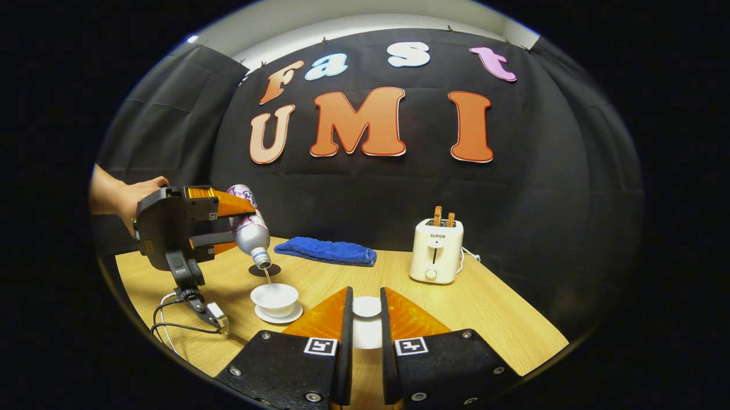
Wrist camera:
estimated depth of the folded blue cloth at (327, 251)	0.605m.
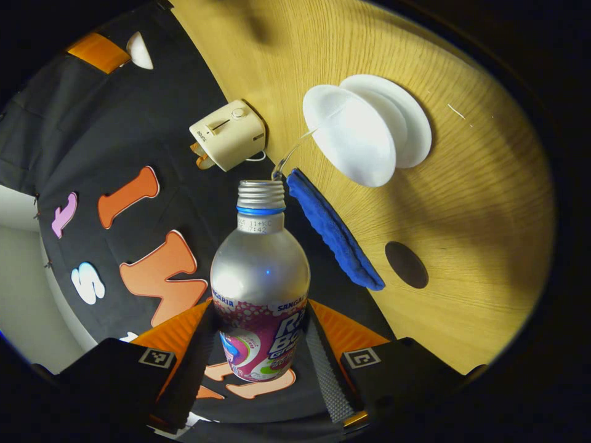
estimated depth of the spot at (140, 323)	0.446m.
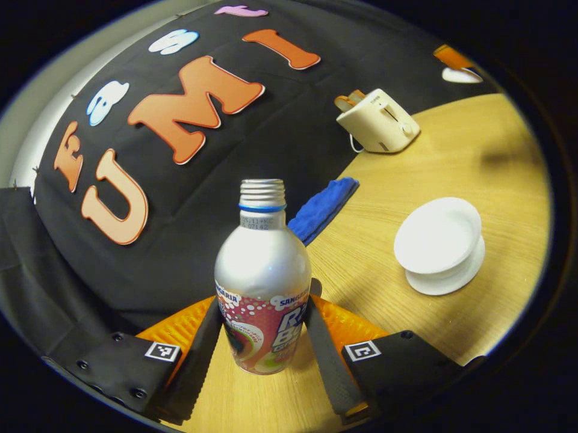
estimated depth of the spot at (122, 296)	0.479m.
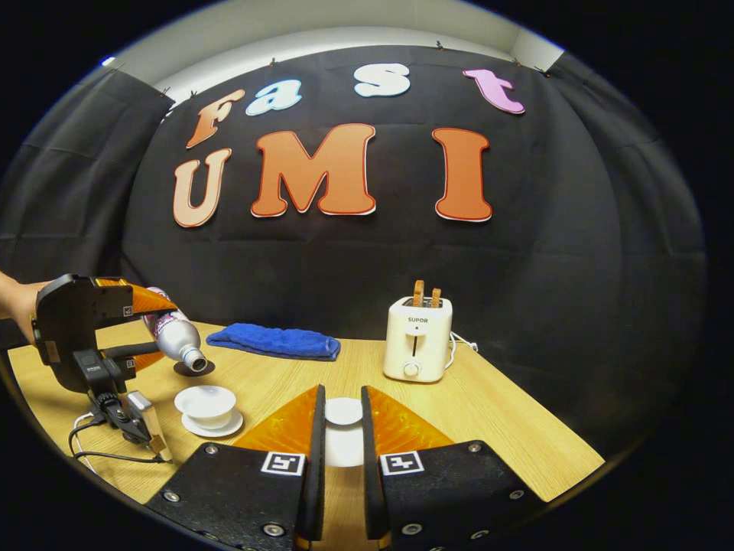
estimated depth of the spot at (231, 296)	0.686m.
